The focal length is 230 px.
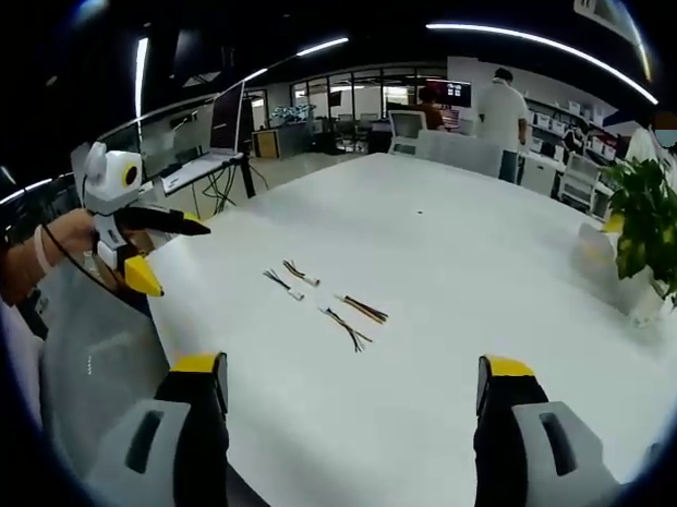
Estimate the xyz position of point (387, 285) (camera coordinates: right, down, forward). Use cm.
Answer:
(7.5, 4.8, 34.2)

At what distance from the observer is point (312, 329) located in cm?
28.6

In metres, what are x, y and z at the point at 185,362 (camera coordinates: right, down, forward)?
(-0.072, 0.051, 0.081)

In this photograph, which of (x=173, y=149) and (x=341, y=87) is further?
(x=341, y=87)

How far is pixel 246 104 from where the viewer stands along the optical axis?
4709mm

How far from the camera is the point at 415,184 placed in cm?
70.4

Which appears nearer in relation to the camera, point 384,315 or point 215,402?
point 215,402

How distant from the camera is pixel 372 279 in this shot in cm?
35.5

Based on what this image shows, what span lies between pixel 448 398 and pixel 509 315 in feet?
0.55

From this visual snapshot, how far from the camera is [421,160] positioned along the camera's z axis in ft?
3.27

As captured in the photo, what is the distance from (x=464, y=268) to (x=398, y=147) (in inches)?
87.02

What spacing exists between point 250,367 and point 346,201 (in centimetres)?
48.6

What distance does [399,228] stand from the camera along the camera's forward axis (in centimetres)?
47.5

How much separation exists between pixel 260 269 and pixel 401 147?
2.24 meters

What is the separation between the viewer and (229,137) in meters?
0.61

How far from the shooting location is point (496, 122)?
1.72 meters

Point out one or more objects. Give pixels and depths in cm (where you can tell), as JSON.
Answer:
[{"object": "laptop", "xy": [225, 140], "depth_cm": 63.7}, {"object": "plant", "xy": [650, 227]}]

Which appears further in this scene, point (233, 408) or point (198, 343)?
point (198, 343)
